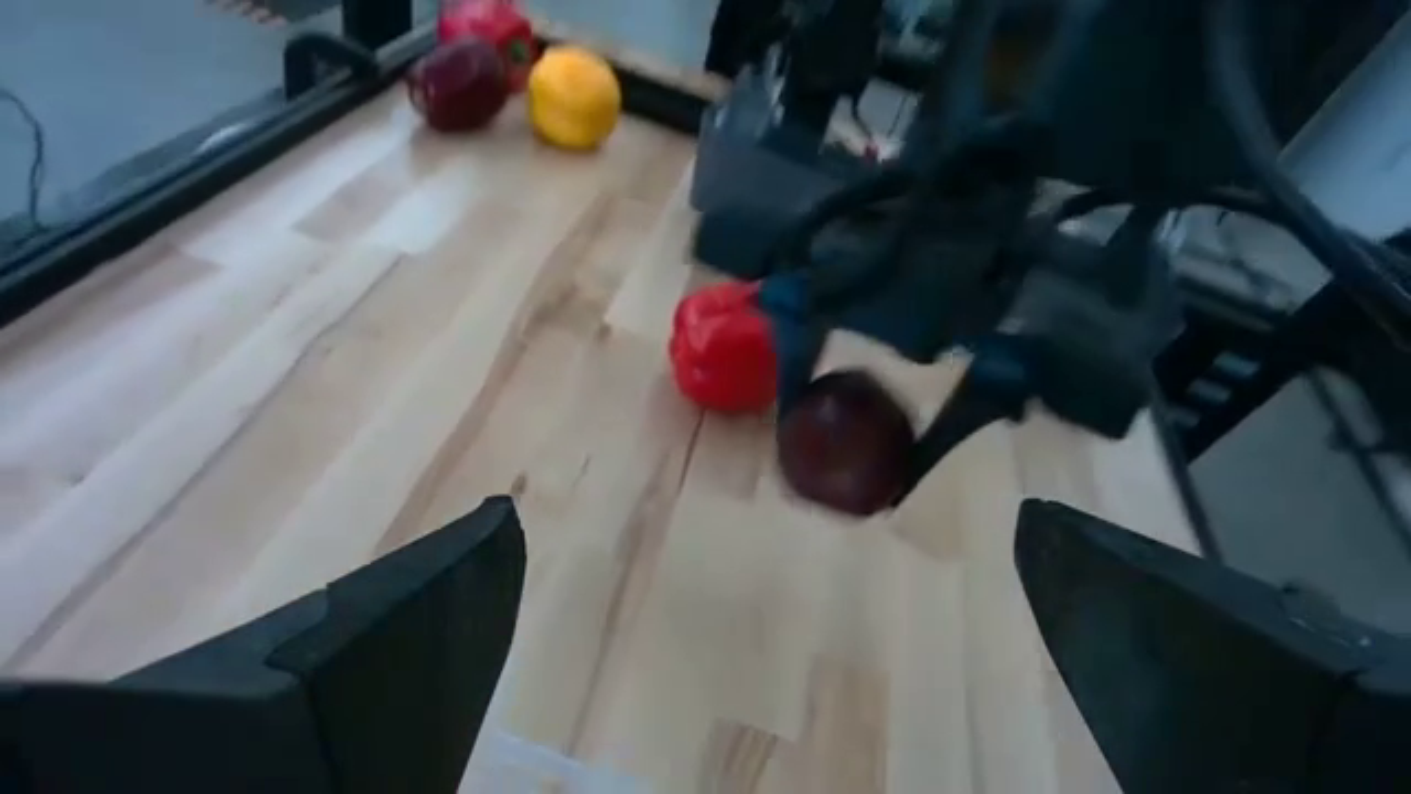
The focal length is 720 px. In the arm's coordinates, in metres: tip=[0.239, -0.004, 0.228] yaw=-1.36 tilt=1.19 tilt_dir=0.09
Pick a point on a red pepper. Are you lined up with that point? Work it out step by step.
Red pepper: at (722, 342)
Going straight down, the gripper lands: below the image
Gap right in the image ≈ 0.046 m
Gap up in the image ≈ 0.272 m
Image right, in the arm's axes = (cos(yaw), sin(yaw)) = (cos(-1.36), sin(-1.36)) = (0.209, -0.978)
Image up, in the arm's axes = (-sin(yaw), cos(yaw)) = (0.978, 0.209)
Move = gap right × image right + gap up × image up = 0.046 × (0.209, -0.978) + 0.272 × (0.978, 0.209) = (0.276, 0.012) m
Target = tip + move = (0.239, -0.004) + (0.276, 0.012) = (0.515, 0.008) m
Distance to move = √(0.276² + 0.012²) = 0.276 m
Lined up (within 0.02 m)? 0.276 ≥ 0.02, so no
